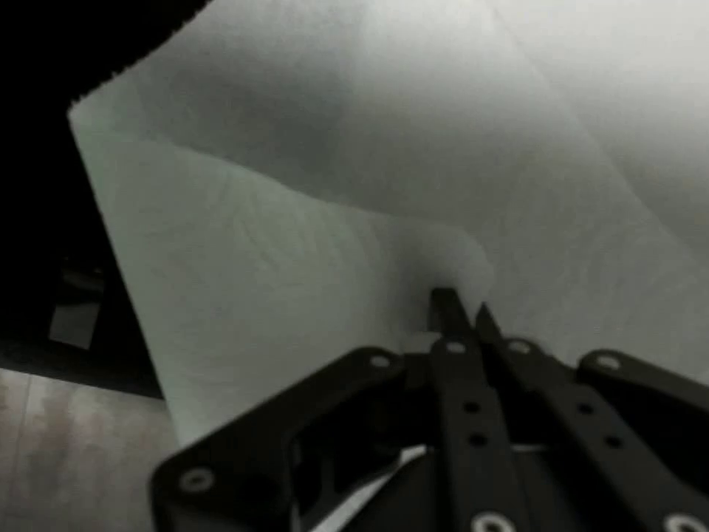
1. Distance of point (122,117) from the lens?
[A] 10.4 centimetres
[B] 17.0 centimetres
B
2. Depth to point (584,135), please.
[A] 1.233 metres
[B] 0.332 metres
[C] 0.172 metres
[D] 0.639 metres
C
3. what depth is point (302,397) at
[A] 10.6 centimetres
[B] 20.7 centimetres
A
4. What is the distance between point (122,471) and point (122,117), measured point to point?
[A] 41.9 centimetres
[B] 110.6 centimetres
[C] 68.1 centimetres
B
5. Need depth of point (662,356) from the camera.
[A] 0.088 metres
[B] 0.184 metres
B
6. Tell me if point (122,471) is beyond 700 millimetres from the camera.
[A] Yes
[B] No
A
